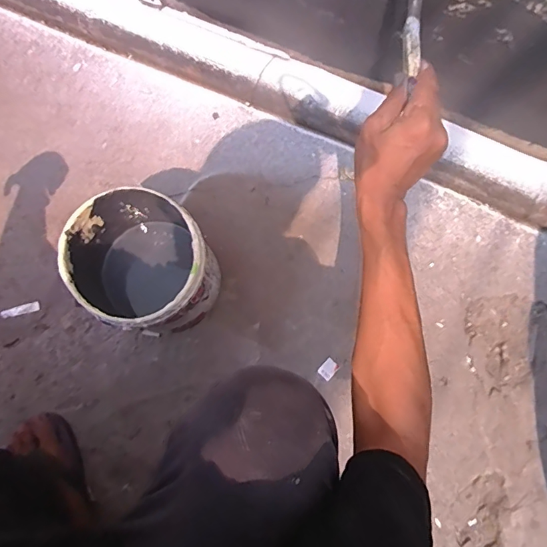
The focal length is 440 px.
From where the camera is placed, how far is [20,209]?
738mm

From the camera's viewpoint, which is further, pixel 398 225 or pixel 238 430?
pixel 398 225

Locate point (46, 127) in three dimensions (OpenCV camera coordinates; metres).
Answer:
(-0.399, -0.257, 0.779)

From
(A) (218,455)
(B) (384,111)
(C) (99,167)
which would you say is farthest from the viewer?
(C) (99,167)

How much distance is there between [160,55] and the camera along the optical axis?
0.736 m

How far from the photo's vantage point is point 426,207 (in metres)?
0.726

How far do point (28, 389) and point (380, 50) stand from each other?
726 mm

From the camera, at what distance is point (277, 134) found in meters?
0.763

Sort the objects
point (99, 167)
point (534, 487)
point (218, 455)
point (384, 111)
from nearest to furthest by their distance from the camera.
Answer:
1. point (218, 455)
2. point (384, 111)
3. point (534, 487)
4. point (99, 167)

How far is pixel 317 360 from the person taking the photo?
69.4cm

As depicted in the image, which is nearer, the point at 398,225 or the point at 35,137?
the point at 398,225

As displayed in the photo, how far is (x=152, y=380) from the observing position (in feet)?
2.270

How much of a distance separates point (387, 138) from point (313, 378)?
0.405 m

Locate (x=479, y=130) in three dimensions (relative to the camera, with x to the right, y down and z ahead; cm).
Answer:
(31.9, -22.2, 68.4)

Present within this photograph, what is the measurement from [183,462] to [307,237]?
462 millimetres

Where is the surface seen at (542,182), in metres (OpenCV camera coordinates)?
(0.400, -0.135, 0.659)

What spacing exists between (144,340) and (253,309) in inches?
7.05

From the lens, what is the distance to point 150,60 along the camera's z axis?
77.0cm

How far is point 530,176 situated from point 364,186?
385mm

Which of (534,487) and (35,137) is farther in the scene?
(35,137)

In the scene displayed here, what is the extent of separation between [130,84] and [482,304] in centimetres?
70.6

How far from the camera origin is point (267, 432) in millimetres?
307

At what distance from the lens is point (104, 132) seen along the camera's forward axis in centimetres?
77.0
